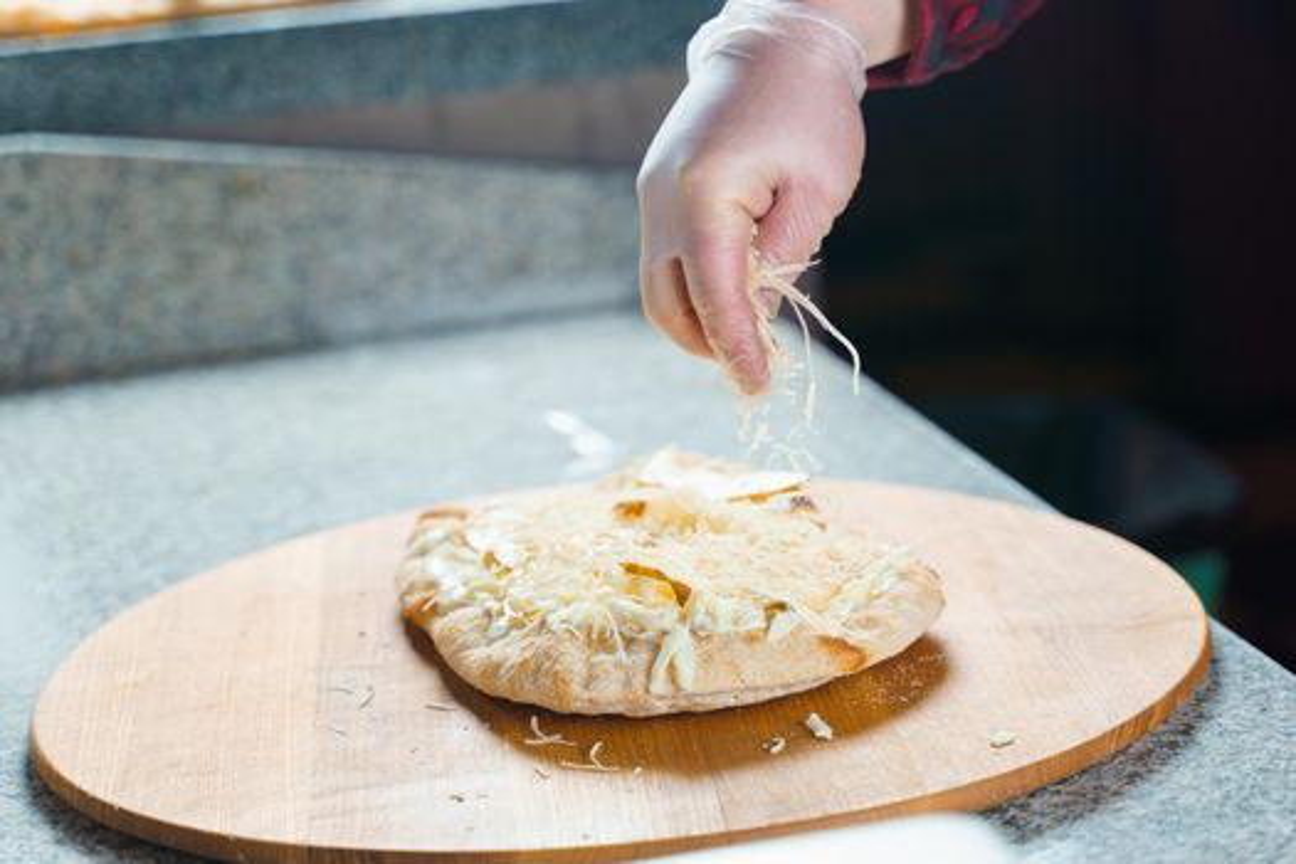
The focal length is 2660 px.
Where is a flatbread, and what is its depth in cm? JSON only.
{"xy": [660, 593], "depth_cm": 102.6}
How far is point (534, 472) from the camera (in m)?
1.338
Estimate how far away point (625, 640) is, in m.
1.003
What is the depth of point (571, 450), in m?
1.378
